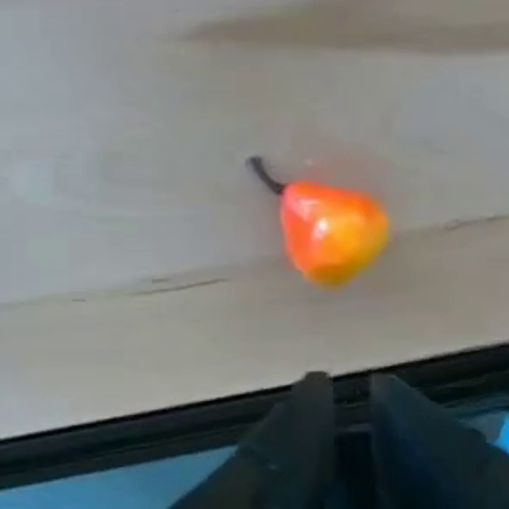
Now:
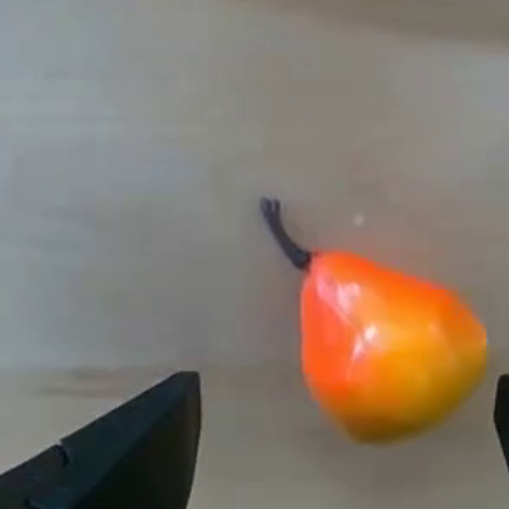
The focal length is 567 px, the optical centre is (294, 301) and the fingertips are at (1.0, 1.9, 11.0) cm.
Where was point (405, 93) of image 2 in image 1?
[321, 83]
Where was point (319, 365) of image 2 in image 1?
[296, 247]
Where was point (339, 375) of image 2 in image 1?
[307, 250]
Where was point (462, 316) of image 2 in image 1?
[373, 206]
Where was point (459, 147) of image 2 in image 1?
[358, 111]
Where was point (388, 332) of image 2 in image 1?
[332, 221]
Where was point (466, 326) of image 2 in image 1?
[375, 212]
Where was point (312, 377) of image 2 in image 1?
[293, 254]
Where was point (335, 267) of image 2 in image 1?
[298, 190]
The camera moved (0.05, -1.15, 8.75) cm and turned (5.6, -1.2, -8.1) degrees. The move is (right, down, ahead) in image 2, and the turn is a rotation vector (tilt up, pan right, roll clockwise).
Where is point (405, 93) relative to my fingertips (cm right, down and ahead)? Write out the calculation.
In image 1: (321, 83)
Lens distortion: small
Without the rotation = (321, 83) rotated by (-5.6, 1.2, 8.1) degrees = (358, 151)
Parallax in y = 151 - 93 = 58 px
Pixels from centre = 151 - 301 = -150 px
Depth = (focal length * move down - pixels from centre * move ahead) / parallax = (567 * (-1.15) - (-150) * 8.75) / 58 = (-652.05 - (-1312.5)) / 58 = 660.45 / 58 = 11.4 cm
Right of the camera = (x - centre x) * depth / focal length = (405 - 294) * 11.4 / 567 = 2.2 cm
Down from the camera = (y - centre y) * depth / focal length = (93 - 301) * 11.4 / 567 = -4.2 cm
From the fingertips = (right, down, depth) - fingertips = (2.2, -4.2, 11.4) - (1.0, 1.9, 11.0) = (1.2, -6.1, 0.4) cm
Between the fingers? no
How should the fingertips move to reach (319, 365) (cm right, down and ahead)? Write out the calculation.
In image 1: (296, 247)
Lens distortion: small
Without the rotation = (296, 247) rotated by (-5.6, 1.2, 8.1) degrees = (311, 304)
Parallax in y = 304 - 365 = -61 px
Pixels from centre = 304 - 301 = 3 px
Depth = (focal length * move down - pixels from centre * move ahead) / parallax = (567 * (-1.15) - 3 * 8.75) / (-61) = (-652.05 - 26.25) / (-61) = -678.3 / (-61) = 11.1 cm
Right of the camera = (x - centre x) * depth / focal length = (319 - 294) * 11.1 / 567 = 0.5 cm
Down from the camera = (y - centre y) * depth / focal length = (365 - 301) * 11.1 / 567 = 1.3 cm
From the fingertips = (right, down, depth) - fingertips = (0.5, 1.3, 11.1) - (1.0, 1.9, 11.0) = (-0.5, -0.6, 0.1) cm
Between the fingers? yes
